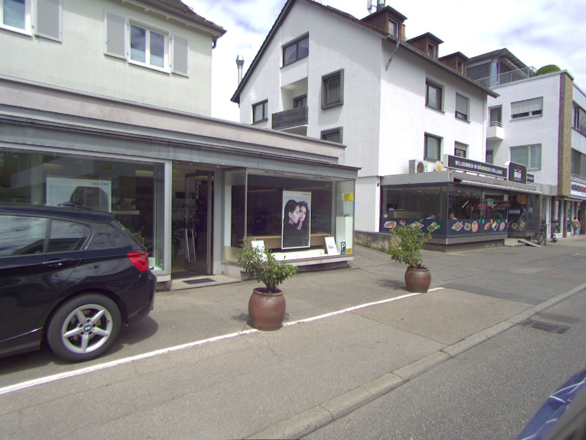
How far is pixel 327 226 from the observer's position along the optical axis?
10.3m

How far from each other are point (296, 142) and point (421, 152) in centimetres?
1147

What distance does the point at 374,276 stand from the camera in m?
8.26

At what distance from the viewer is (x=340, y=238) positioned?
31.0 feet

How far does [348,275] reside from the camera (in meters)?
8.24

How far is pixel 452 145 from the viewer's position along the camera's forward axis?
2094cm

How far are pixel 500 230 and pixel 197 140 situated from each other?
16.1 metres

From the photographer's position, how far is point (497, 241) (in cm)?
1794

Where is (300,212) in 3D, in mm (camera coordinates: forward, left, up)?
(8565, -174, 165)

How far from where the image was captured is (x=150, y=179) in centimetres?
1205

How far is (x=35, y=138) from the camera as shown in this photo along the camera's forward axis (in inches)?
185

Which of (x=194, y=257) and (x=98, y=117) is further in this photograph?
(x=194, y=257)

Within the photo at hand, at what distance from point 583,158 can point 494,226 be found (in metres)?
19.0

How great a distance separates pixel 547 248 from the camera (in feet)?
57.7

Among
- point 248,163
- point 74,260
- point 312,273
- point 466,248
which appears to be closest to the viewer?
point 74,260

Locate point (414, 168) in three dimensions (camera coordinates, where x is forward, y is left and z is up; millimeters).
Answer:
(17066, -5532, 2276)

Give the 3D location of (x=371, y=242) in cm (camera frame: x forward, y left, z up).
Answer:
(1254, -263, -75)

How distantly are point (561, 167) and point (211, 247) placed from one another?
2678 cm

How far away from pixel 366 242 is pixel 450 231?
13.4ft

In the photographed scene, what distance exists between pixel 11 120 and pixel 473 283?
29.4ft

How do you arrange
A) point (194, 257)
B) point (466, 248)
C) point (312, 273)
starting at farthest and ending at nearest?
point (466, 248), point (194, 257), point (312, 273)

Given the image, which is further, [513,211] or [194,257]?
[513,211]

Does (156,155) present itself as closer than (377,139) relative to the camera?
Yes
